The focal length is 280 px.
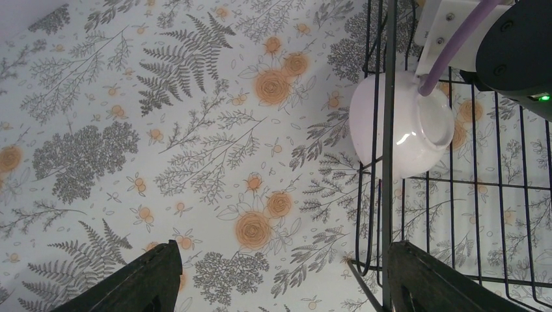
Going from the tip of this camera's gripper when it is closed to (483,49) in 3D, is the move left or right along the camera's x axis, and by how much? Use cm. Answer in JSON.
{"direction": "right", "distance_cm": 11.6}

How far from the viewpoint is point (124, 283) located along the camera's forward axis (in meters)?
0.07

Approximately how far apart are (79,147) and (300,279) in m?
0.30

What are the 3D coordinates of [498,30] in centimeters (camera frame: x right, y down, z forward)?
(12.3, -6.9, 15.4)

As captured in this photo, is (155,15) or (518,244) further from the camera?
(155,15)

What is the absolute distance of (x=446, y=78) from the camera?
346 mm

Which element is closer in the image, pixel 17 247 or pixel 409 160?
pixel 409 160

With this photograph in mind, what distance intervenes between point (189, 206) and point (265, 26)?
243mm

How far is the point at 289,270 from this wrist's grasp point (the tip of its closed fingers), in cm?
23.8

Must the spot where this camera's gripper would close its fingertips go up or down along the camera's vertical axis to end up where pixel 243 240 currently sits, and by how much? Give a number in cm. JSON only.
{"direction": "down", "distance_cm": 6.3}

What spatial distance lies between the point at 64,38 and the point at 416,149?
0.44 metres

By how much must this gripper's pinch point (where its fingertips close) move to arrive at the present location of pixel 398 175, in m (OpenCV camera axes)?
(0.109, -0.016, 0.163)

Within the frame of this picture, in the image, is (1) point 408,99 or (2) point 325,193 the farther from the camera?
(2) point 325,193

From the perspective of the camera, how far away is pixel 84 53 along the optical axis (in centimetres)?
35.9

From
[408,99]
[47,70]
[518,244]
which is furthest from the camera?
[47,70]

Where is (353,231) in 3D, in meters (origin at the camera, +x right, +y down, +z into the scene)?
(0.086, 0.087, 0.319)

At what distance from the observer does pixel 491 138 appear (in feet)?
1.09

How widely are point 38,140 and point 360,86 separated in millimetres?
383

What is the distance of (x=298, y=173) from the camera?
331 mm

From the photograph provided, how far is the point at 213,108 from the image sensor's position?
0.34 m

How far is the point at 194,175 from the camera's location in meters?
0.33

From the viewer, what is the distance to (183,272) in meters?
0.32

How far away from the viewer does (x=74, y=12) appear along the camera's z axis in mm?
368

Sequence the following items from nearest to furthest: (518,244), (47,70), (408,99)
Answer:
(408,99) < (518,244) < (47,70)

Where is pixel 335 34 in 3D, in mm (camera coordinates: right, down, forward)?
(74, -154, 357)

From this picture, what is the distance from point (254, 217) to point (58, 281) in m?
0.23

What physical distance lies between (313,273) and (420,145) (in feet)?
0.58
